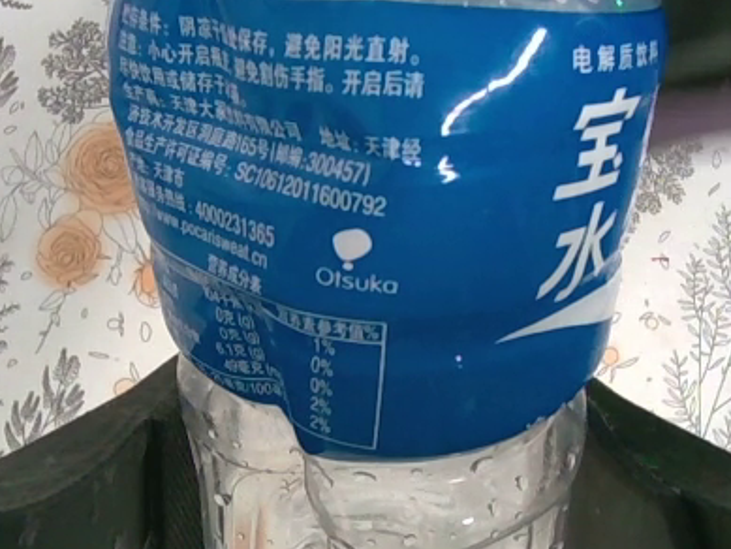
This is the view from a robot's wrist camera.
need distance the blue label near column 386, row 187 to the bottle near column 386, row 36
Give it in centimetres. Return JSON. -> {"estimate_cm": 1.3}
How wide is the blue label, so I know how far to open the claw? Give it in centimetres. Return JSON. -> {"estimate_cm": 5.3}
Give the depth of the blue label relative to the camera. Give it in centimetres. Return JSON. -> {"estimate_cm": 6.5}
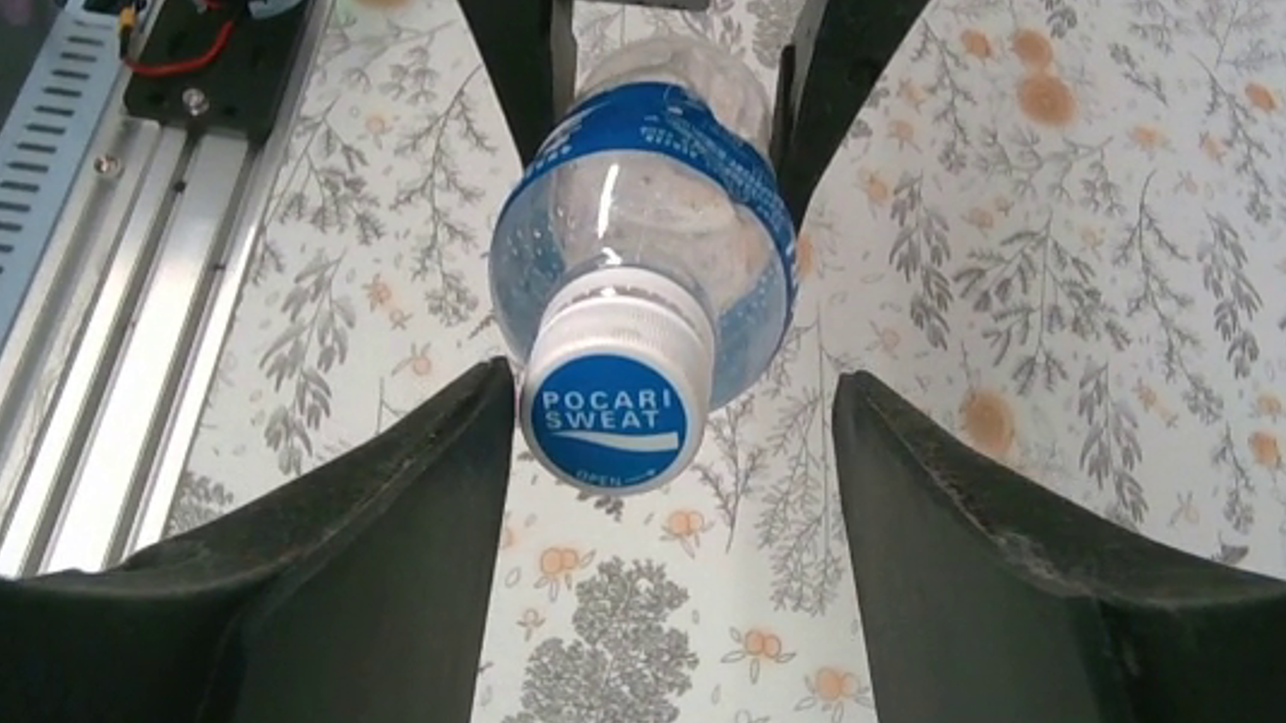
need distance the bottle near column 643, row 243 to the cap near column 621, row 359
Give it in centimetres. Return JSON. -> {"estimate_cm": 3.5}
How wide is the cap near column 621, row 359, so I know how far to open the claw? Give it in centimetres. Return JSON. -> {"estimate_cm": 2.9}
Give the depth of the bottle relative to the camera. Give it in centimetres. Return JSON. -> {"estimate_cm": 17.2}
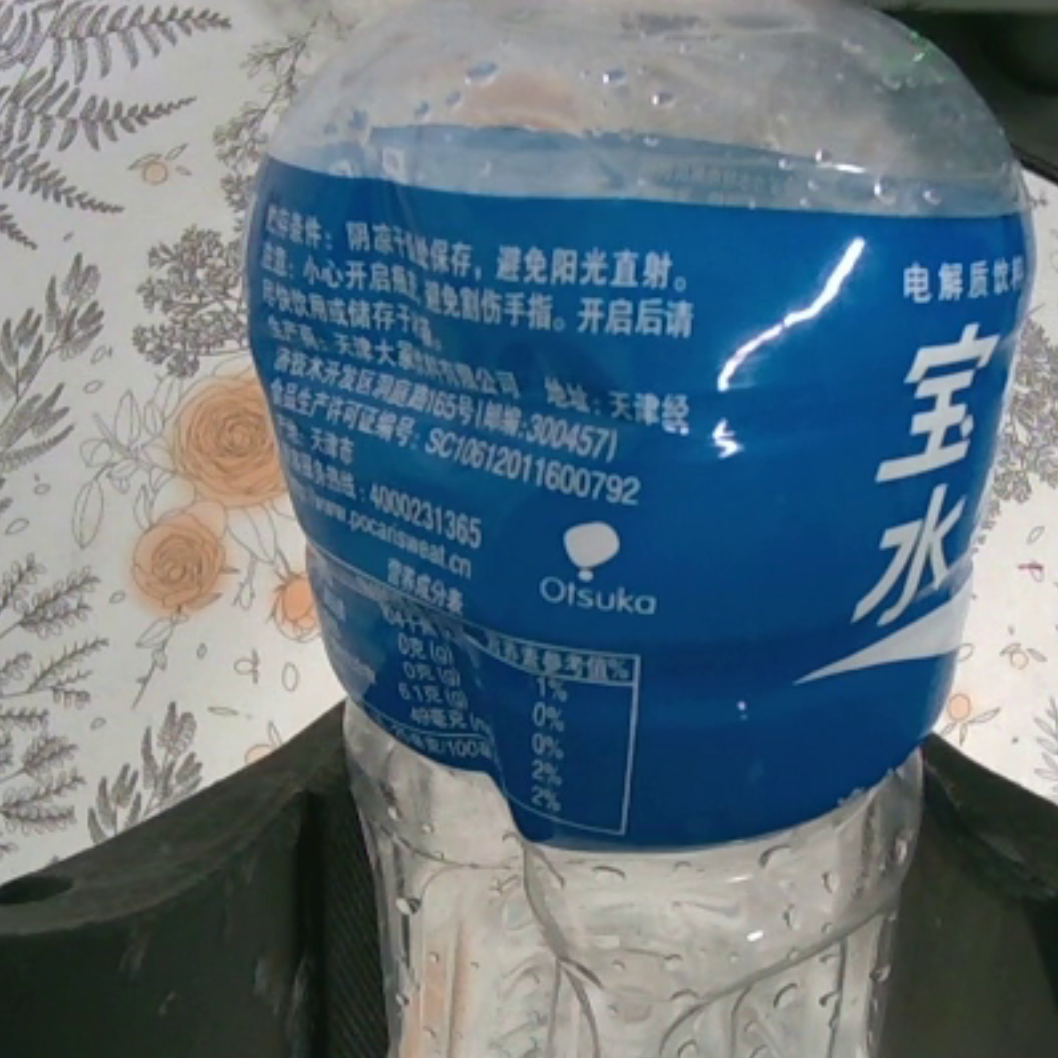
need distance the bottle near column 639, row 251 to the blue label near column 639, row 463
Give it in centimetres. Return JSON. -> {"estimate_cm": 1.3}
Give the depth of the bottle near column 639, row 251 relative to the camera. Give it in centimetres. Return JSON. -> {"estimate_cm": 6.0}
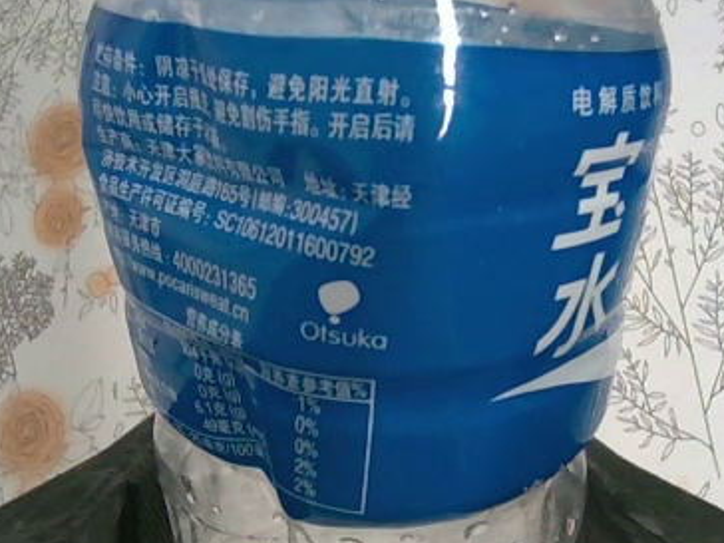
Give the depth of the blue label relative to the camera. Give it in centimetres. Return JSON. -> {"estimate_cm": 6.5}
